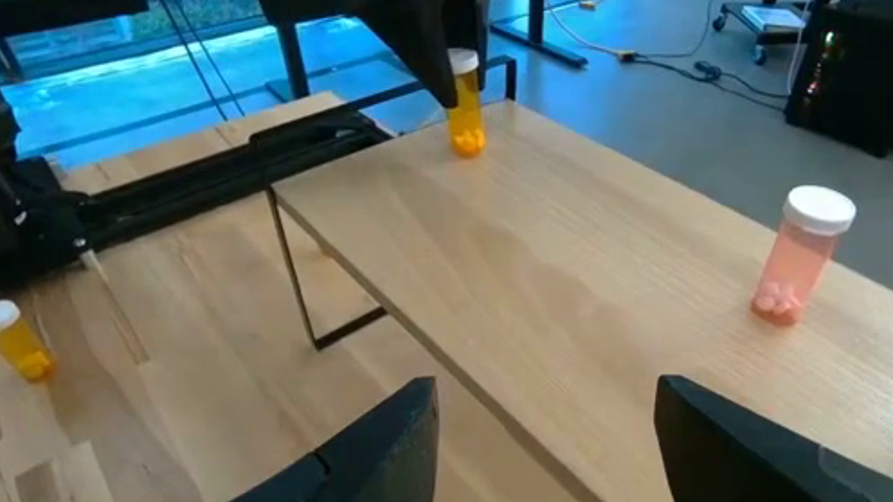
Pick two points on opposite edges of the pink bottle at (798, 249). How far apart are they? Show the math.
Actual size ≈ 6.6 cm
Endpoints: (764, 319), (829, 189)
Size in pixels = √((829 − 764)² + (319 − 189)²) = 145 px
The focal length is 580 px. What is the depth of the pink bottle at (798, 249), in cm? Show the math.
Depth = focal length × actual size ÷ size in pixels = 580 × 6.6 ÷ 145 = 26.4 cm
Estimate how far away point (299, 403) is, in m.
0.419
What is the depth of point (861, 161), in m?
2.300
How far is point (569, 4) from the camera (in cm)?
364.2
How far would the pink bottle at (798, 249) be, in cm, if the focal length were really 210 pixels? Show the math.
Depth = focal length × actual size ÷ size in pixels = 210 × 6.6 ÷ 145 = 9.6 cm
